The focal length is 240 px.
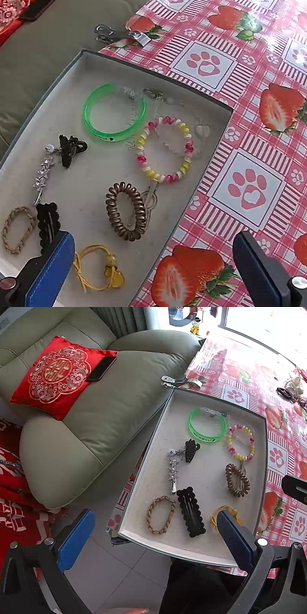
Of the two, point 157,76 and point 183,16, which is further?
point 183,16

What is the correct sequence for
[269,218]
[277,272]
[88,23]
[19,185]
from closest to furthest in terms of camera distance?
[277,272] → [269,218] → [19,185] → [88,23]

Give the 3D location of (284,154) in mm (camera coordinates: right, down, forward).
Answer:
(160, -1, 259)

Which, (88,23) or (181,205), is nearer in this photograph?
(181,205)

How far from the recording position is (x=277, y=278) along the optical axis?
0.071 metres

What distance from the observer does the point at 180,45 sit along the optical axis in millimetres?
323

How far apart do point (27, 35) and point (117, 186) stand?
0.517 m

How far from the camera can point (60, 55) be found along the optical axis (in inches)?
18.18

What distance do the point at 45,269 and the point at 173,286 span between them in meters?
0.186

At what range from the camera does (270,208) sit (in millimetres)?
241

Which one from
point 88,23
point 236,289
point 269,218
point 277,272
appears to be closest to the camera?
point 277,272

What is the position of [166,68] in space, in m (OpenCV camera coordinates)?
(0.017, -0.116, 0.310)

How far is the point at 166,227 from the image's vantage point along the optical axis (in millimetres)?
240

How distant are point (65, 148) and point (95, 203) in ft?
0.227

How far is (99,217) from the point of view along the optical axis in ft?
0.810

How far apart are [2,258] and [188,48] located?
15.08 inches

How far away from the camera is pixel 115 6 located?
1.567 ft

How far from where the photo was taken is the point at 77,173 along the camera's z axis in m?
0.264

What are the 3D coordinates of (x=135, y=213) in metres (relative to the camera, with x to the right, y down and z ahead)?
(-0.018, 0.061, 0.235)

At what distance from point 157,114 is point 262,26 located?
257 mm

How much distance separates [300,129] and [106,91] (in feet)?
0.846

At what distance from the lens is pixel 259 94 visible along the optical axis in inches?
11.39

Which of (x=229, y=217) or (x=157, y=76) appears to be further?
(x=157, y=76)
